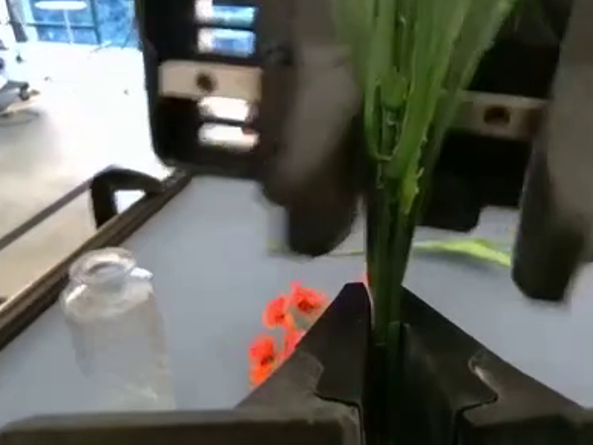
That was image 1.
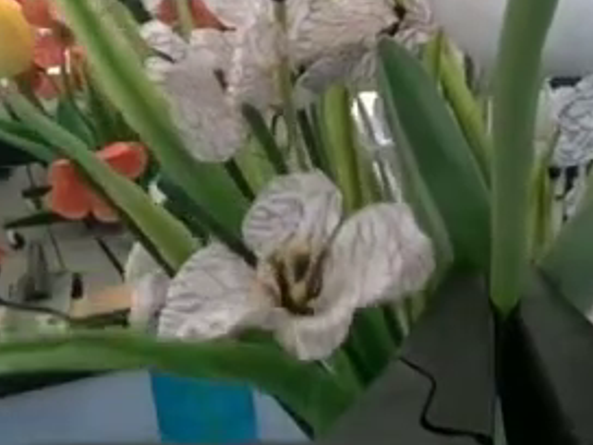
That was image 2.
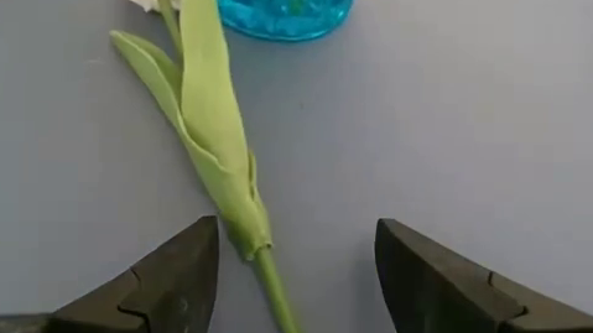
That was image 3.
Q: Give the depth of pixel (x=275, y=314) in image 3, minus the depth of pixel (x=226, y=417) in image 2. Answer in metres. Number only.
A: -0.375
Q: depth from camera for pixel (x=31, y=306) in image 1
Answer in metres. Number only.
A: 0.472
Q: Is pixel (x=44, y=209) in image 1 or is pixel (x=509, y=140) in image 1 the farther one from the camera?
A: pixel (x=44, y=209) in image 1
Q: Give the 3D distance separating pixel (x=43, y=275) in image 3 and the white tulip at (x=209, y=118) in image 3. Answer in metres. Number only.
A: 0.057
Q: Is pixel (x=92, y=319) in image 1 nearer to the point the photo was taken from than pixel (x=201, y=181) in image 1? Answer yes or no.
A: Yes.
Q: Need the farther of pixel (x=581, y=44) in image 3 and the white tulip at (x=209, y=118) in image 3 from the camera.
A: pixel (x=581, y=44) in image 3
